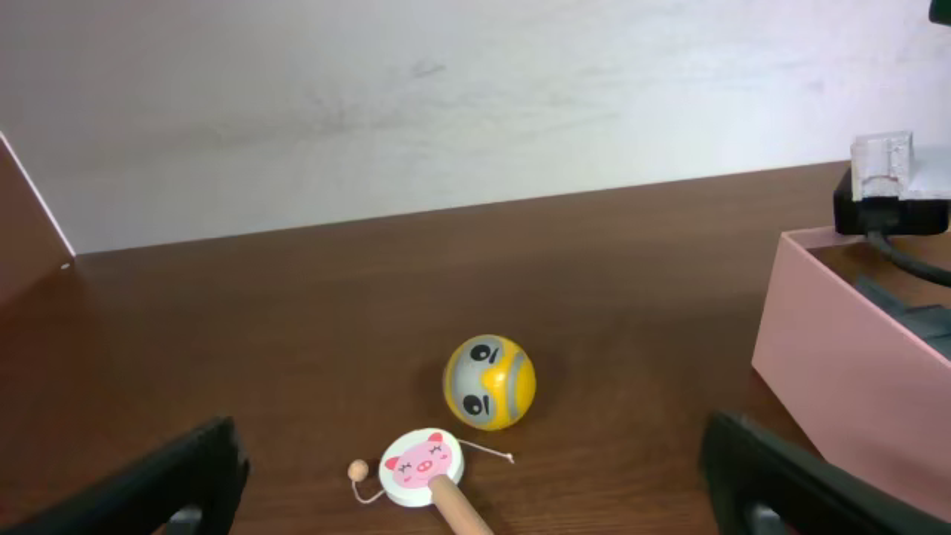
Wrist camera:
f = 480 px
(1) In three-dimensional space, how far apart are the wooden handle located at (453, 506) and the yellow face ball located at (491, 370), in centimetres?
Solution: 7.4 centimetres
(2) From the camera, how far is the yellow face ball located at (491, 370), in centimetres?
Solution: 28.2 centimetres
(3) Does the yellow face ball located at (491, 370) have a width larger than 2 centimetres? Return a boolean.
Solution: true
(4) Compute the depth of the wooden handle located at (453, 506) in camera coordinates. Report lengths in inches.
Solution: 10.0 inches
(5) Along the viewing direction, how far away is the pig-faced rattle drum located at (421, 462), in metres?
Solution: 0.283 metres
